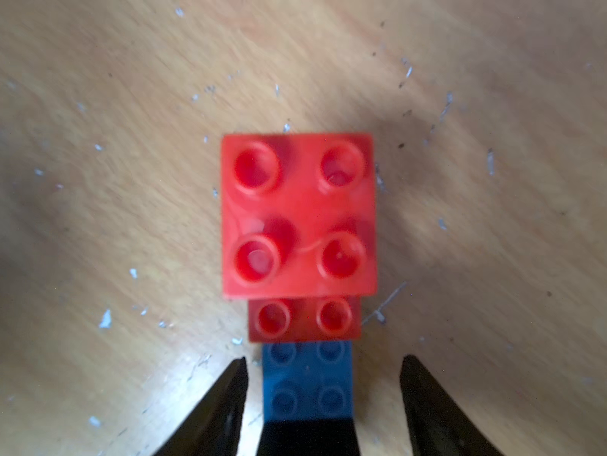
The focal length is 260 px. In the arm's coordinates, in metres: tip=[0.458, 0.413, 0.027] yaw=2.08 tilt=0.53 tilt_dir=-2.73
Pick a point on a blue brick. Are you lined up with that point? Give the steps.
Blue brick: at (306, 369)
Going straight down, the gripper lands at: (317, 371)
Error right in the image ≈ -0.004 m
Error up in the image ≈ 0.007 m
Image right, in the arm's axes = (cos(yaw), sin(yaw)) = (cos(2.08), sin(2.08)) = (-0.487, 0.873)
Image up, in the arm's axes = (-sin(yaw), cos(yaw)) = (-0.873, -0.487)
Move = error right · image right + error up · image up = -0.004 · (-0.487, 0.873) + 0.007 · (-0.873, -0.487) = (-0.004, -0.007) m
Target = tip + move = (0.458, 0.413) + (-0.004, -0.007) = (0.454, 0.406) m
Length of the move = √((-0.004)² + (-0.007)²) = 0.008 m
Lined up (within 0.02 m)? 0.008 < 0.02, so yes
